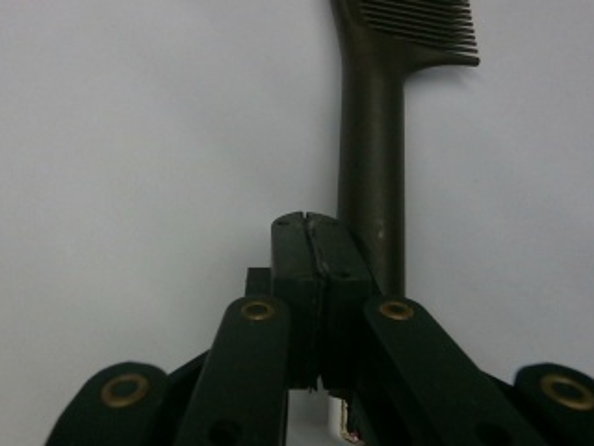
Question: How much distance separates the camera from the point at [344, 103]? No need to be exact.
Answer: 123 mm

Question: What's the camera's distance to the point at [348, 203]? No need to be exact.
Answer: 99 mm

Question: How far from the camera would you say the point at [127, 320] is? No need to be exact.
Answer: 109 mm

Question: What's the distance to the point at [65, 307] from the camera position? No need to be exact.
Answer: 108 mm

